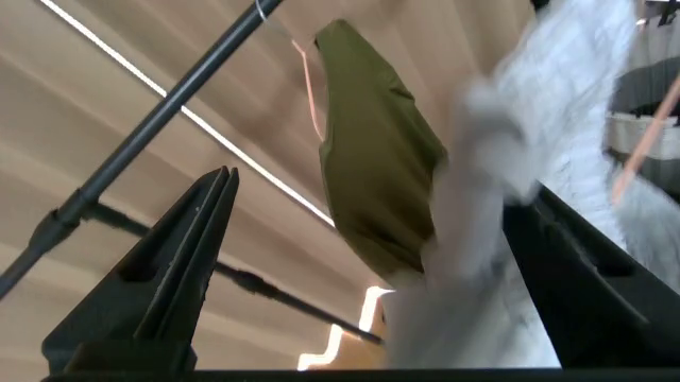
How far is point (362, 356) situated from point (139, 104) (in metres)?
1.092

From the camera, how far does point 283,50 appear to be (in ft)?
2.119

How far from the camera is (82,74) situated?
518mm

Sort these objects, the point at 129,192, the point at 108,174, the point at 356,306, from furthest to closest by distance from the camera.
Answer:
1. the point at 356,306
2. the point at 129,192
3. the point at 108,174

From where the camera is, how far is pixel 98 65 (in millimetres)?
524

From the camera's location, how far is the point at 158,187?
65.3 centimetres

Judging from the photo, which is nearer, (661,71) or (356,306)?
(661,71)

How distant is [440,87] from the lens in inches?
34.87

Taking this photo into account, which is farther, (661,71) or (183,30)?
(661,71)

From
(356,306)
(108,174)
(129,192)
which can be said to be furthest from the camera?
(356,306)

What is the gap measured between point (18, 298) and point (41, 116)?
1.144 feet

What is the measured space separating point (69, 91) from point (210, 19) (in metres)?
0.243

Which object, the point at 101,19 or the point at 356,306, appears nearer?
the point at 101,19

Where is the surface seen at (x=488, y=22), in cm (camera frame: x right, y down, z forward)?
(38.8, -42.7, 87.0)

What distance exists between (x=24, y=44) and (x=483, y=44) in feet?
3.064

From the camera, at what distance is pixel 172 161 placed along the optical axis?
0.642 metres

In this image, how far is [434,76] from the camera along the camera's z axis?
86.0 centimetres

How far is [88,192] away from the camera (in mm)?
408

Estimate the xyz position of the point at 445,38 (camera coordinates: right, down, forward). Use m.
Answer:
(0.263, -0.363, 0.821)

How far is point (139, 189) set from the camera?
63.8cm

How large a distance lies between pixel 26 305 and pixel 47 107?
1.236 feet

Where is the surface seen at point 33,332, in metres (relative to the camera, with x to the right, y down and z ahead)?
(-0.580, 0.274, 0.656)

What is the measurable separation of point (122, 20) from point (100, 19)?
2.8 cm
